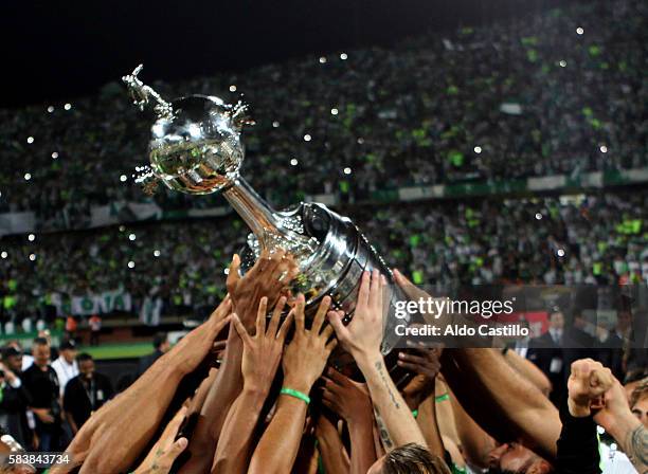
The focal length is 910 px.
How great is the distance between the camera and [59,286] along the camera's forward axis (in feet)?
60.3

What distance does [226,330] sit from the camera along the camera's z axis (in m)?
1.83

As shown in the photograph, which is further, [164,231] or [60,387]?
[164,231]

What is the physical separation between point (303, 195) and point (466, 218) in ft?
10.8

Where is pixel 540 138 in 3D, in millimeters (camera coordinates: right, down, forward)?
(4188, -1915, 17516)

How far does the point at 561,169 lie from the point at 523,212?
1.03 m

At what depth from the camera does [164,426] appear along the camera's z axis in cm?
173

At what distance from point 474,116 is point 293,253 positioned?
57.3 feet

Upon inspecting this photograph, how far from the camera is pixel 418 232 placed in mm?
17281

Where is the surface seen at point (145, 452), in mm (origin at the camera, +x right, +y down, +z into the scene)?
(-336, 406, 1708)

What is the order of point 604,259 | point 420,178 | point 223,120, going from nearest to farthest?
point 223,120, point 604,259, point 420,178

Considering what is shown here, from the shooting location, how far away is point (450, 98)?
63.4ft

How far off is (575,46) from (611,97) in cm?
188

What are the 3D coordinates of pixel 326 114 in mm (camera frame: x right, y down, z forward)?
(59, -2747, 20344)

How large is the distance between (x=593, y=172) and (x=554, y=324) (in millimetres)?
15238

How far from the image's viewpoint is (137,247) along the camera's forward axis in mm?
19734

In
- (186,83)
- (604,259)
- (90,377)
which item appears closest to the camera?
(90,377)

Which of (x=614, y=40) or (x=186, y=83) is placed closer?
(x=614, y=40)

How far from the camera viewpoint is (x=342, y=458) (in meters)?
1.77

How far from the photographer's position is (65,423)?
7.16 meters

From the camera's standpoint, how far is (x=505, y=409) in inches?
71.1

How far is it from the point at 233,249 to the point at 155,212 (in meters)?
2.11
